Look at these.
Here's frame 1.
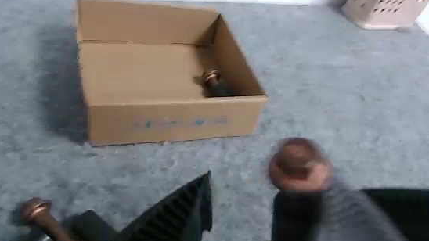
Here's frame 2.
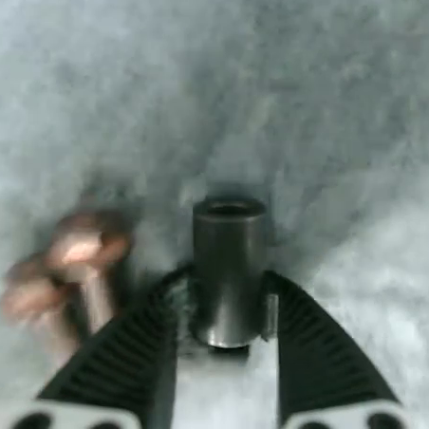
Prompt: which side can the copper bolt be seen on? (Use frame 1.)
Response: right

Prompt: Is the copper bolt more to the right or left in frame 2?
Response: left

